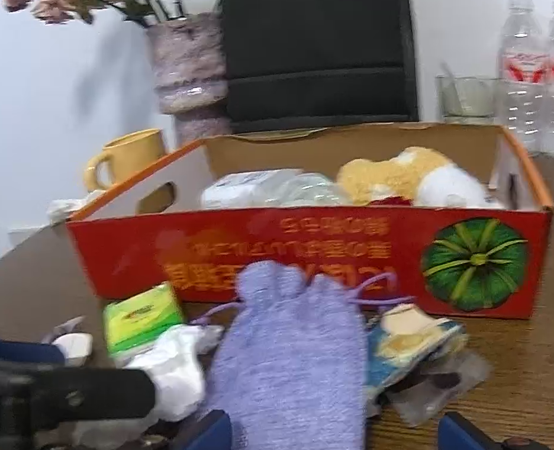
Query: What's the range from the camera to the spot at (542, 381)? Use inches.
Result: 7.2 in.
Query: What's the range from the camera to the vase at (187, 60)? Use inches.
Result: 24.6 in.
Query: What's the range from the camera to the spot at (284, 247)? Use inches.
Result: 10.2 in.
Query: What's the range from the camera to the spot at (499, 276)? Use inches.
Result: 8.6 in.
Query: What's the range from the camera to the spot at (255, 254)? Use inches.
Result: 10.6 in.
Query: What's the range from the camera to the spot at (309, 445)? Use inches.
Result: 5.6 in.
